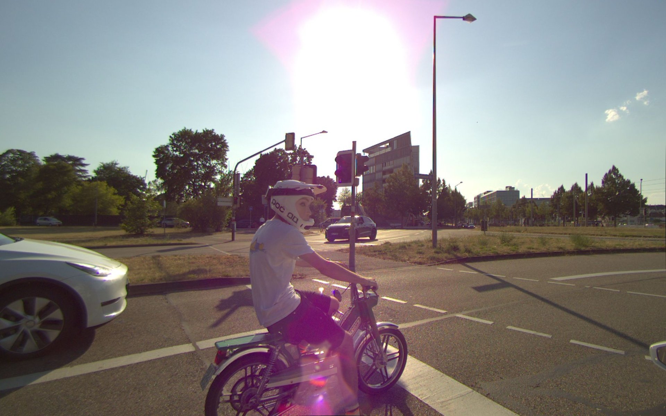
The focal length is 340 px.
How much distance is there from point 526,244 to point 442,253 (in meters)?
4.96

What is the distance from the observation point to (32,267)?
3360mm

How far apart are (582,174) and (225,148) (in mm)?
66209

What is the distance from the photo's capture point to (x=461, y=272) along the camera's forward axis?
8.48 metres

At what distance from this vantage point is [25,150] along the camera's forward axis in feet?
238

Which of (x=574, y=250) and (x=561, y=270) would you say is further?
(x=574, y=250)

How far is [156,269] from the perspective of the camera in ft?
25.8

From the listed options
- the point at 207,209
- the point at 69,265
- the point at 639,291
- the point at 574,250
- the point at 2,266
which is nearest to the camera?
the point at 2,266

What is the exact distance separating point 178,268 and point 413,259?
266 inches

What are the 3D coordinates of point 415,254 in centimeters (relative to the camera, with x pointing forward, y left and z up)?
(1106, -259, -139)

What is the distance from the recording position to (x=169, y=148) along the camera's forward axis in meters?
68.8

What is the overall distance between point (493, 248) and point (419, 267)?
14.7 feet

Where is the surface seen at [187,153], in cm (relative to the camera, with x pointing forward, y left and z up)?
(6783, 2944, 1091)

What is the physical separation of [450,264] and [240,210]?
5874cm

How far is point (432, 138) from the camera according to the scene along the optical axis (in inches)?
562

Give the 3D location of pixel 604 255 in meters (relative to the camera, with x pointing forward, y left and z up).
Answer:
(12.35, -9.72, -1.56)

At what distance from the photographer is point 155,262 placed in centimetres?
888

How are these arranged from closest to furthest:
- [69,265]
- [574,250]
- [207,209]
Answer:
[69,265] < [574,250] < [207,209]

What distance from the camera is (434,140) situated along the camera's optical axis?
1425 centimetres

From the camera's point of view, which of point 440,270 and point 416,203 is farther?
point 416,203

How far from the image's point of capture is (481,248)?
40.1ft

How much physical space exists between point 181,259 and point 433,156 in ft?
33.6

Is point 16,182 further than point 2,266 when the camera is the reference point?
Yes
